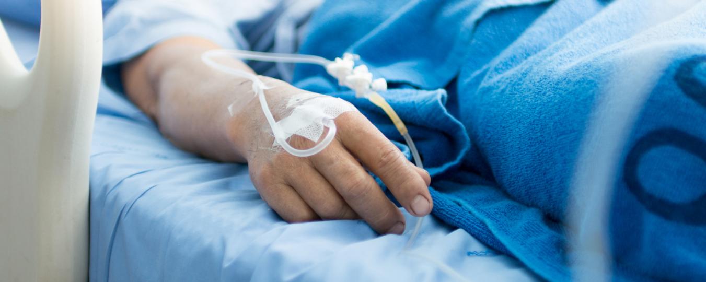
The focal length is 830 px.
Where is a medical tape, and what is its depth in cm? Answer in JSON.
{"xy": [311, 115], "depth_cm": 60.3}
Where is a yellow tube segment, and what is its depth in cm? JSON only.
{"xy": [388, 111], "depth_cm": 67.3}
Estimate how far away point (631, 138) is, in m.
0.525
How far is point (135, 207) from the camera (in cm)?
65.4
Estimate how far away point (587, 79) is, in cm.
57.6
